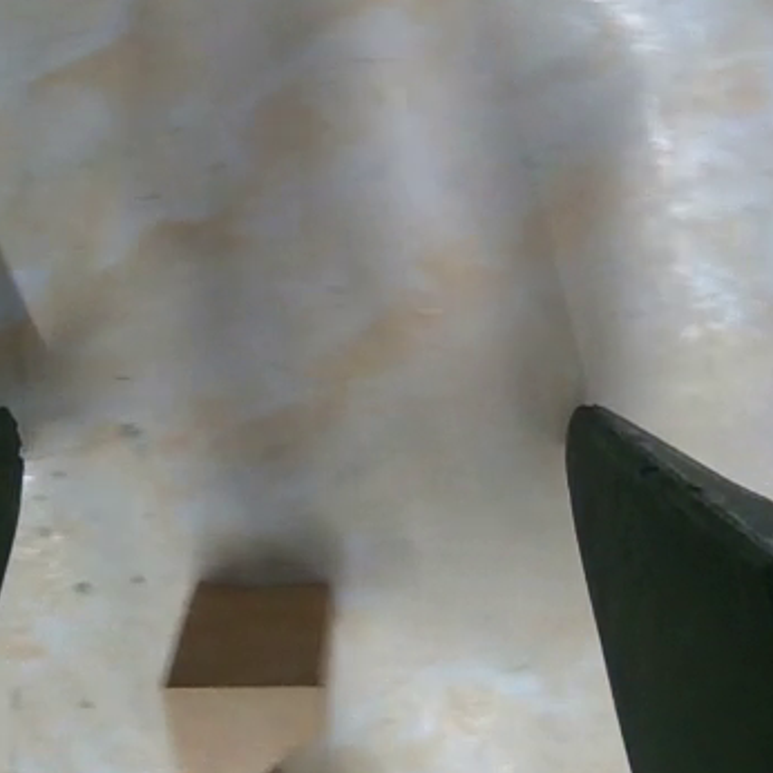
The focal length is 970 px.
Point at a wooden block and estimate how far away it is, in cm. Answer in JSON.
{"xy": [249, 707], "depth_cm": 14.4}
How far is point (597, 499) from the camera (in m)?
0.133
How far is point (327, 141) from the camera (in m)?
0.140
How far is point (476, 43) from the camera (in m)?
0.134
